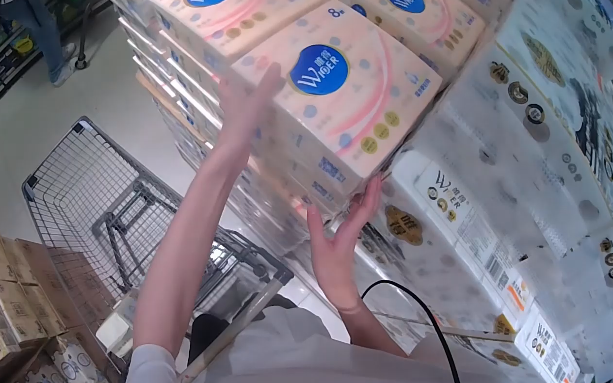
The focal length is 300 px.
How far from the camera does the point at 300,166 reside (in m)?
0.48

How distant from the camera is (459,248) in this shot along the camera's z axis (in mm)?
374

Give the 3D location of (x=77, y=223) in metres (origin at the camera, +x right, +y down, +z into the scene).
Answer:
(-0.882, 0.130, 0.905)

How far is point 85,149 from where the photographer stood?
33.74 inches

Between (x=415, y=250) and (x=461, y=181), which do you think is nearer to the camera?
(x=461, y=181)

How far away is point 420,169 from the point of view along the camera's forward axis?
0.40 m

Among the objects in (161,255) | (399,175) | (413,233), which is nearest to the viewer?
(161,255)

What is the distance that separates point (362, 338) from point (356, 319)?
1.84 inches

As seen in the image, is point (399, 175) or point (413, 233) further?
point (413, 233)

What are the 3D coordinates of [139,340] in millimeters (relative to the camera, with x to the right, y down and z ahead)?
(-187, 175, 274)

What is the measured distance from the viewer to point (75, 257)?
741 mm

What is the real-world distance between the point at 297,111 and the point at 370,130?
0.10m

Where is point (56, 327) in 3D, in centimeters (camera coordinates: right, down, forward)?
(-81.6, 46.9, 65.4)

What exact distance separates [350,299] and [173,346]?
246 mm

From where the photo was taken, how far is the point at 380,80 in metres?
0.41

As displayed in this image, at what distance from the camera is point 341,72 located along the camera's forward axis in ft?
1.32

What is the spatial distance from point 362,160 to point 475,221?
20.3cm

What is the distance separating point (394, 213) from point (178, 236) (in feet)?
1.00

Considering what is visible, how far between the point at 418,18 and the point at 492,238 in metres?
0.39

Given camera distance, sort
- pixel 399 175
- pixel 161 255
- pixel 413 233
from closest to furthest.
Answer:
pixel 161 255
pixel 399 175
pixel 413 233

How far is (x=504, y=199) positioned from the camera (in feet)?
1.16

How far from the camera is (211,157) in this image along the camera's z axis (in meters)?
0.33
